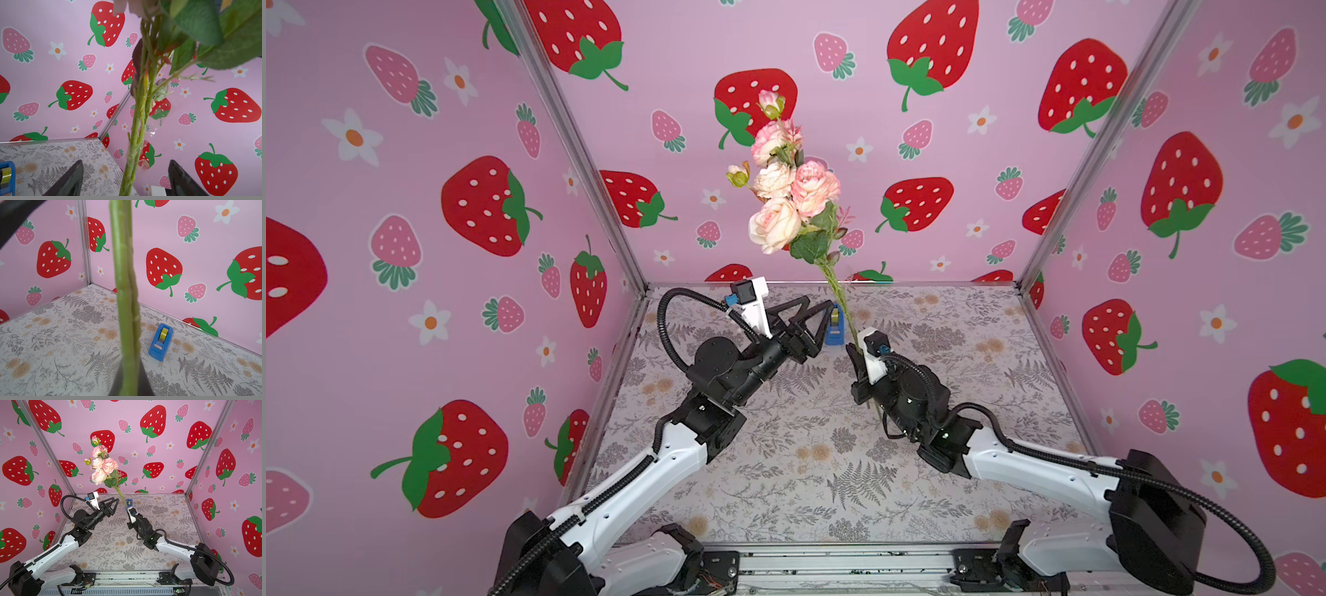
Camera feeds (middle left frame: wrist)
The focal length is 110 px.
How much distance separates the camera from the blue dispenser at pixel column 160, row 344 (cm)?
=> I'd say 38.8 cm.
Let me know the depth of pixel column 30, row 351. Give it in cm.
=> Pixel column 30, row 351 sits about 37.3 cm away.
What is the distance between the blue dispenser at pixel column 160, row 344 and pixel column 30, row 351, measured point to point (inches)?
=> About 16.6 in apart.
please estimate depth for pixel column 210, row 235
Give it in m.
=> 0.392 m.
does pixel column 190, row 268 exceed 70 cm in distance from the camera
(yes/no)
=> No.
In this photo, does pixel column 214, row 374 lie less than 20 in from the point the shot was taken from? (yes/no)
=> Yes.
